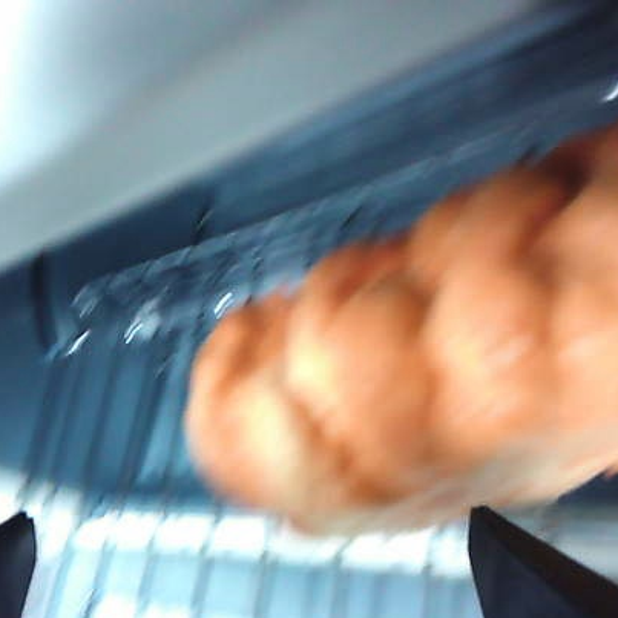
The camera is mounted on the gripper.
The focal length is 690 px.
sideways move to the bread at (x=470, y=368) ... 3.3 cm right.
